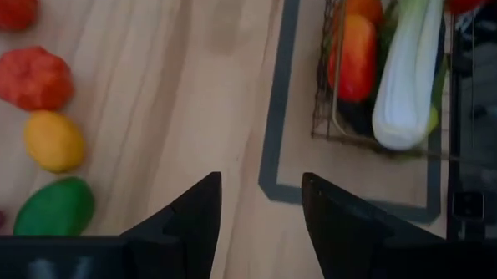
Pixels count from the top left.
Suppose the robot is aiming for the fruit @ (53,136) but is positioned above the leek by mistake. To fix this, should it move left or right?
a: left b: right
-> a
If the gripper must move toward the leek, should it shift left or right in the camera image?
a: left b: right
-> b
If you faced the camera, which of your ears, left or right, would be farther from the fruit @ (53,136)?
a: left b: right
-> a
